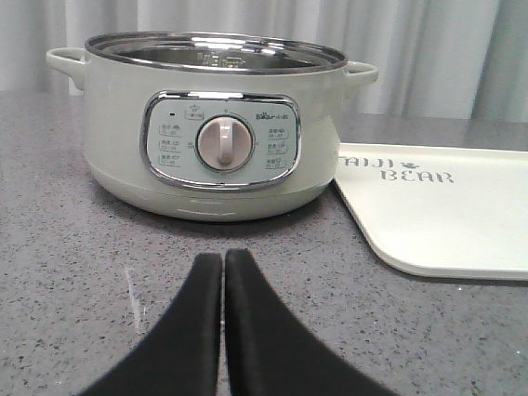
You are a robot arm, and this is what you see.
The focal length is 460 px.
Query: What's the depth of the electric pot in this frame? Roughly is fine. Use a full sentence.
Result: The camera is separated from the electric pot by 32 cm.
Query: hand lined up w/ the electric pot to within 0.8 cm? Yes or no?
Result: No.
